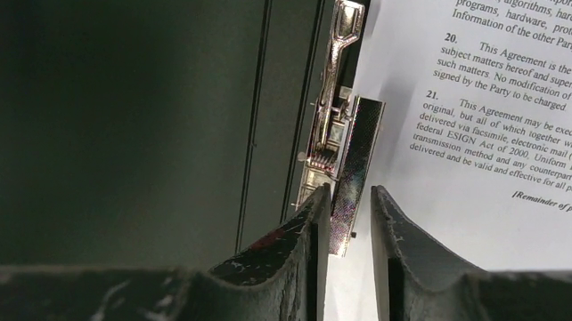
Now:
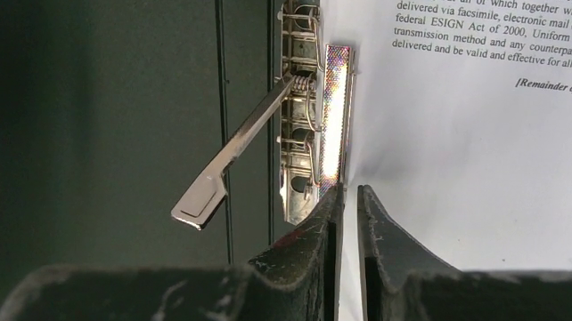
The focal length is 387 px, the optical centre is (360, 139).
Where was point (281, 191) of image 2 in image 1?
hidden
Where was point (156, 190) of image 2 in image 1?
hidden
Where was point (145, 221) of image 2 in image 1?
hidden
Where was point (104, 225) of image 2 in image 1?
hidden
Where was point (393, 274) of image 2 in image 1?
on the gripper
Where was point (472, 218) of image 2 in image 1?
out of view
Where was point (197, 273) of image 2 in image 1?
on the gripper
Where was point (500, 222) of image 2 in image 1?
out of view
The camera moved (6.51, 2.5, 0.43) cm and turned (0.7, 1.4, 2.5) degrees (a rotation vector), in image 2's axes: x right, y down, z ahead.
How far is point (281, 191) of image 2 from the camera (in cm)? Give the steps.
In image 1: hidden, so can't triangulate
Estimated depth: about 16.8 cm
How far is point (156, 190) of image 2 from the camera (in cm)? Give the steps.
In image 1: hidden, so can't triangulate
Estimated depth: about 17.7 cm
